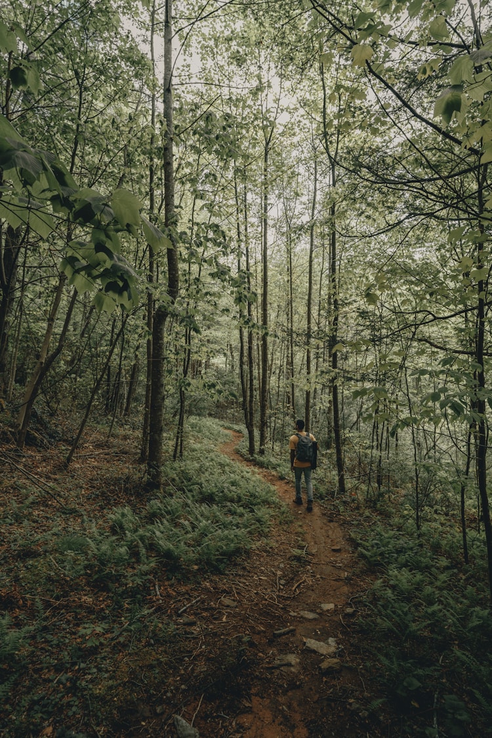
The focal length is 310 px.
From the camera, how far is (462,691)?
322cm

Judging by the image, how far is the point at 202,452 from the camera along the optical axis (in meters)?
12.3

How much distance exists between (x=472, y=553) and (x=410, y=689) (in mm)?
4200

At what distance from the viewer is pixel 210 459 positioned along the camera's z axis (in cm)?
1158

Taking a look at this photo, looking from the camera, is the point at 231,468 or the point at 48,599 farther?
the point at 231,468

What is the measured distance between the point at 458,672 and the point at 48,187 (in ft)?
18.6

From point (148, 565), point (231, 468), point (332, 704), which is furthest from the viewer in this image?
point (231, 468)

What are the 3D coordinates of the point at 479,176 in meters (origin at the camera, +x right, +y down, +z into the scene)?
(3.18, -2.62, 4.24)

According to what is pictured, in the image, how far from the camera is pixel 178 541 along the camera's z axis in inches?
218

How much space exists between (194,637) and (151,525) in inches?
98.3

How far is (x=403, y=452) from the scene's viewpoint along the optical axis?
14.8 metres

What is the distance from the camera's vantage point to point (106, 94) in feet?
21.4

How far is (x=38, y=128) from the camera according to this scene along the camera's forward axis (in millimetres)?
5613

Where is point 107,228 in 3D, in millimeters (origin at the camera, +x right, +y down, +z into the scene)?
(-685, -697, 1542)

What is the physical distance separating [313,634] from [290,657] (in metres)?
0.59

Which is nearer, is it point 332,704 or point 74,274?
point 74,274

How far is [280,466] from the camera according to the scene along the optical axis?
12.5m

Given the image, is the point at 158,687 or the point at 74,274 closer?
the point at 74,274

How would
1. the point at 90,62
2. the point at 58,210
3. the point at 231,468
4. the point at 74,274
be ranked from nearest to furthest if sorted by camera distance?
the point at 58,210, the point at 74,274, the point at 90,62, the point at 231,468

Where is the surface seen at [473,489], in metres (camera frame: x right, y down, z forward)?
(3.62, 1.92, 4.95)

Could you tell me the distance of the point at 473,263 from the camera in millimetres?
3318

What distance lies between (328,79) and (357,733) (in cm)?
1265

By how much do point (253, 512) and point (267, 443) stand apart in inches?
370
